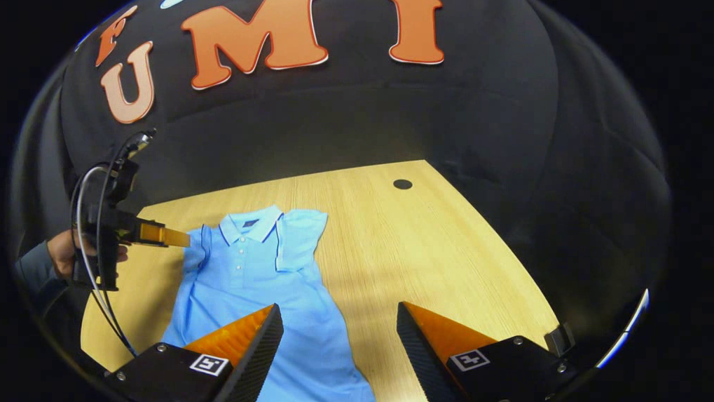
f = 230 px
Q: Compare the surface at 457,229 with the surface at 436,115: which one is closer to the camera?
A: The surface at 457,229.
Q: Say the depth of the surface at 196,261. No need to be exact.
A: 14in.
Q: Of the two, the surface at 431,154 and the surface at 246,198, which is closest to the camera?
A: The surface at 246,198.
Q: Range to the surface at 401,243? No need to be exact.
A: 16in.
